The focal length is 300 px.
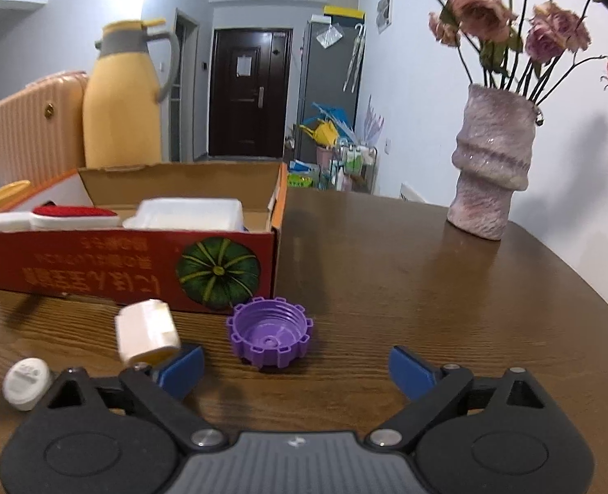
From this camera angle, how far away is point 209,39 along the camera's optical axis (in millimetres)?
3684

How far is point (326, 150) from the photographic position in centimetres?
248.3

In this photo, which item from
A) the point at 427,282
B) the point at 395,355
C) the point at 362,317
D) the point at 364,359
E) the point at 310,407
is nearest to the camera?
the point at 395,355

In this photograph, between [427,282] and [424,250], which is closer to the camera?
[427,282]

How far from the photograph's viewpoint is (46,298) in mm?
204

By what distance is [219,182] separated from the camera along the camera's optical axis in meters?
0.40

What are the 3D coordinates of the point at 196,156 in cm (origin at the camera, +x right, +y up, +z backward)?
(-149.8, 130.4, -399.9)

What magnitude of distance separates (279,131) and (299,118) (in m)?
1.68

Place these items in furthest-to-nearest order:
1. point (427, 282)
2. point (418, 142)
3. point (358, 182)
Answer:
1. point (358, 182)
2. point (418, 142)
3. point (427, 282)

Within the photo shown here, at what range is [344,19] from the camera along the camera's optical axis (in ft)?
7.76

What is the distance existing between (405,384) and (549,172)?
0.63 metres

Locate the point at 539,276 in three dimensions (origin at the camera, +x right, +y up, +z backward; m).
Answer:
(0.338, -0.033, -0.340)

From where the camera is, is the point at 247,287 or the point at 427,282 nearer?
the point at 247,287

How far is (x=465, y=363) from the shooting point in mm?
192

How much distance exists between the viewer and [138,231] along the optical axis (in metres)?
0.18

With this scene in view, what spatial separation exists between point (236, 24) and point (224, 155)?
2159mm

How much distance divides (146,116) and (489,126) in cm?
51.8

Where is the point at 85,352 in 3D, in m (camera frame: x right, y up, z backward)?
(-0.154, -0.070, -0.164)

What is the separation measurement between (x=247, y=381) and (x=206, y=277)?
0.249ft

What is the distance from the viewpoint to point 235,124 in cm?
429.8

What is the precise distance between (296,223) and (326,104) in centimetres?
267.8

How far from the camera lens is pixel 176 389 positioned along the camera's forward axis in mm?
94

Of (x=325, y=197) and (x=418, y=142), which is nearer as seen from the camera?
(x=325, y=197)
